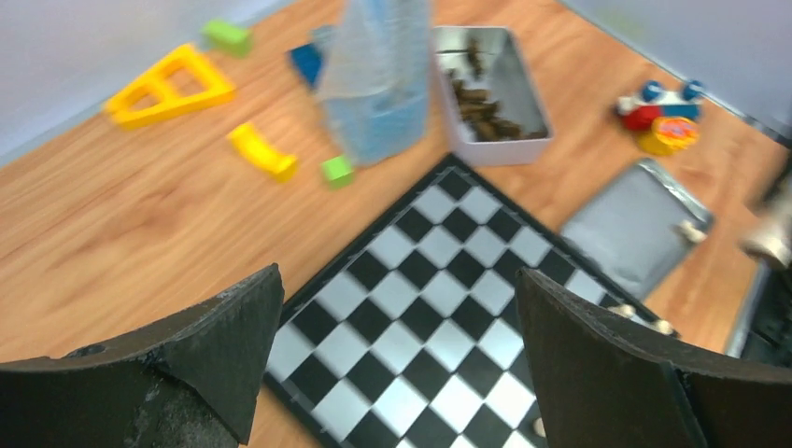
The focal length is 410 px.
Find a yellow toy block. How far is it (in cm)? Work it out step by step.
Position in the image: (152, 84)
Endpoints: (131, 128), (213, 66)
Span in the image = √((213 - 131)² + (128 - 66)²) = 103 px
True span ≈ 11.8 cm
Depth = focal length · true span / span in the image = 410 · 11.8 / 103 = 47.0 cm
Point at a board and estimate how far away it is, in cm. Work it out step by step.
Position in the image: (397, 368)
Endpoints: (341, 252), (534, 419)
Span in the image = √((534 - 341)² + (419 - 252)²) = 255 px
True span ≈ 23.7 cm
Depth = focal length · true span / span in the image = 410 · 23.7 / 255 = 38.1 cm
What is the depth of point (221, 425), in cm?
9.8
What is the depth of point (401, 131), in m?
0.455
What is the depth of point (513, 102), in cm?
54.4
